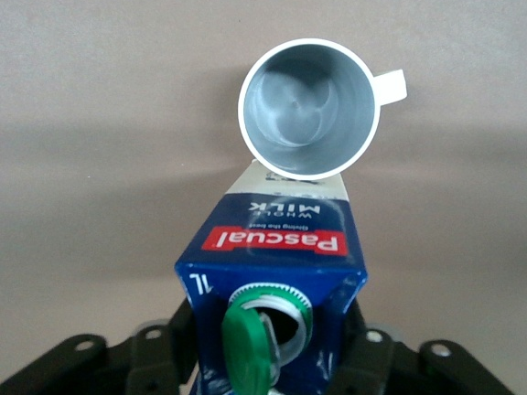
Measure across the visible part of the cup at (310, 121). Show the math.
True size ≈ 8.0 cm
Opposite edges: (288, 176), (342, 46)
Size in the image = √((342 - 288)² + (176 - 46)²) = 141 px
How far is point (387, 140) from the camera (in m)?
0.309
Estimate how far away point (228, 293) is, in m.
0.126
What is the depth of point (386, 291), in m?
0.348
